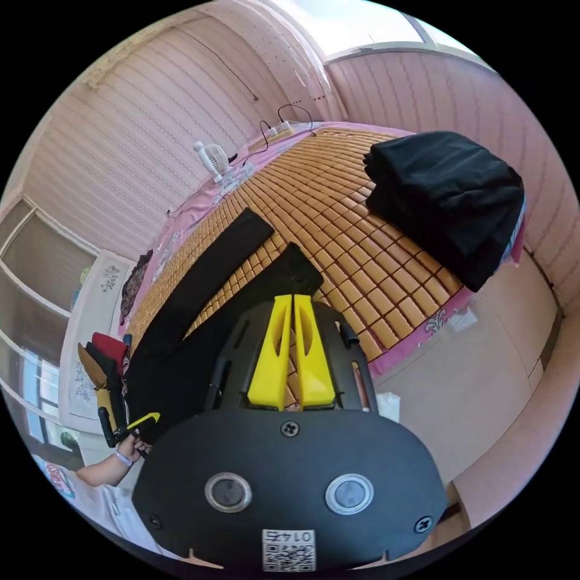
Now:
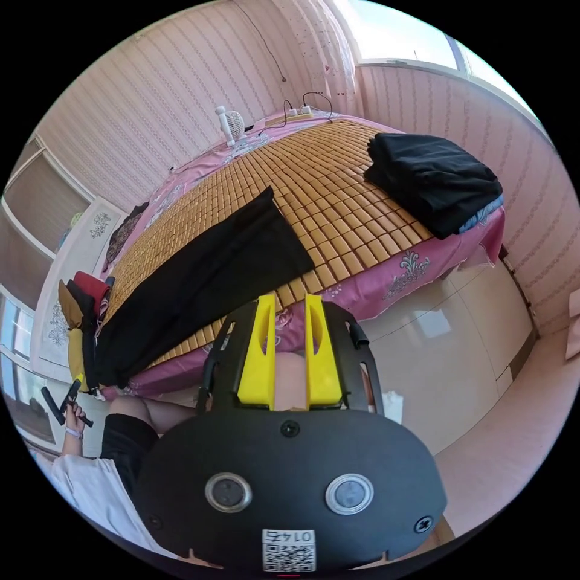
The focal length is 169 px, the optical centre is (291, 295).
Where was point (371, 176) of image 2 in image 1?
[376, 206]
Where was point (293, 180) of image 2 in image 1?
[286, 225]
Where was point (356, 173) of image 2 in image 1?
[356, 203]
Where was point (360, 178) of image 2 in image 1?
[363, 209]
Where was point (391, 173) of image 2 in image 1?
[401, 198]
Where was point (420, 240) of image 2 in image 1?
[449, 296]
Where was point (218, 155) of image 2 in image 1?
[208, 194]
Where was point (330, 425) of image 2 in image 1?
on the gripper
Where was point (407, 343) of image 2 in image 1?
[438, 363]
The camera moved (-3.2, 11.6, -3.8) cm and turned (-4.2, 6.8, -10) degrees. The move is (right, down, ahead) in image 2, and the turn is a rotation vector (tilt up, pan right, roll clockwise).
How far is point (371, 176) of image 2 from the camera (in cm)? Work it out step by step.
Same point in image 1: (376, 206)
Lens distortion: too large to triangulate
Depth by eye ≈ 30.8 cm
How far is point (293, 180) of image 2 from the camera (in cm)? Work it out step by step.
Same point in image 1: (286, 225)
Lens distortion: too large to triangulate
Depth by eye ≈ 40.3 cm
